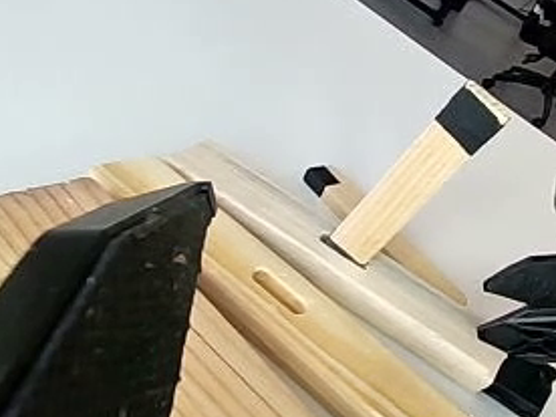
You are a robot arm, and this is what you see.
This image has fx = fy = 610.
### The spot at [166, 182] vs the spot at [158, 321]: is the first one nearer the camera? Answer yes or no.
no

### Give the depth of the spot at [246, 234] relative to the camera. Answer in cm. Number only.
31.6

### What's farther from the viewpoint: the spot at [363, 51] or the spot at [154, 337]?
spot at [363, 51]

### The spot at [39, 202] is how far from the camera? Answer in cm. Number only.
27.5

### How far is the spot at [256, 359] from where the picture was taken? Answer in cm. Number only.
25.6

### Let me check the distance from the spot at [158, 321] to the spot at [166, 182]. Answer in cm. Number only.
24.1

